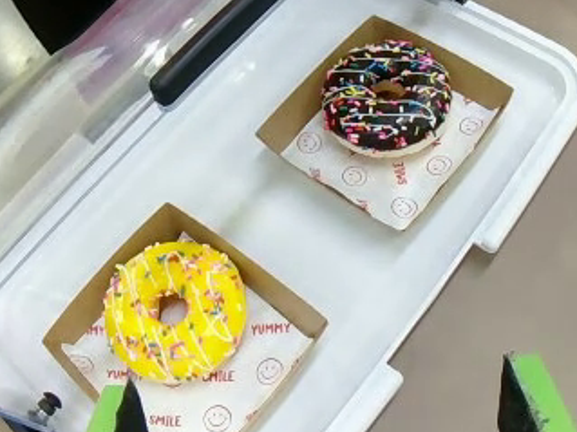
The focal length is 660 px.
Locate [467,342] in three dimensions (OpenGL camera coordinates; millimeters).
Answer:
(116, -83, -409)

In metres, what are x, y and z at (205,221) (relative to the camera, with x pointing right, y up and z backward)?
(-0.059, -0.004, -0.460)

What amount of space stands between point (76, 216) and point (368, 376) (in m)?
0.250

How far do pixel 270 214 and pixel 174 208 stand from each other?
0.221ft

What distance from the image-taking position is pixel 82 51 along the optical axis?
305 millimetres

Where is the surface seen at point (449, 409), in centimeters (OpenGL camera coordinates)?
(10.1, -12.3, -39.2)

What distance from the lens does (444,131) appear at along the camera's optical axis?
0.454m

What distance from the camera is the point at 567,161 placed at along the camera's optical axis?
0.453 m

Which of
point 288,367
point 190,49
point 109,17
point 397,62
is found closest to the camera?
point 190,49

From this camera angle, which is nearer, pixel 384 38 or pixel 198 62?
pixel 198 62

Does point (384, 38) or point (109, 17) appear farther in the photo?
point (384, 38)

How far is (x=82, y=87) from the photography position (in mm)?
290

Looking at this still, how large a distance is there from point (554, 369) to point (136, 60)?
0.314 m

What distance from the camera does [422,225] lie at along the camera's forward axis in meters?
0.436

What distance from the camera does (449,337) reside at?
0.412 metres

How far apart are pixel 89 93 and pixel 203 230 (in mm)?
161

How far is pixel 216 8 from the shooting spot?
30.1 centimetres

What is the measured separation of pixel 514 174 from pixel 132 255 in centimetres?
26.5

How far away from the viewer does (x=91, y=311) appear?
1.396ft

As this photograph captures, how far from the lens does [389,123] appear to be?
0.437 meters

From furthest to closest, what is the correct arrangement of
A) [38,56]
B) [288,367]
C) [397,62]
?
[38,56] > [397,62] > [288,367]

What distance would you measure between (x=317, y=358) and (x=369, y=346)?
0.034 m

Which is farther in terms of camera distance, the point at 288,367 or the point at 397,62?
the point at 397,62
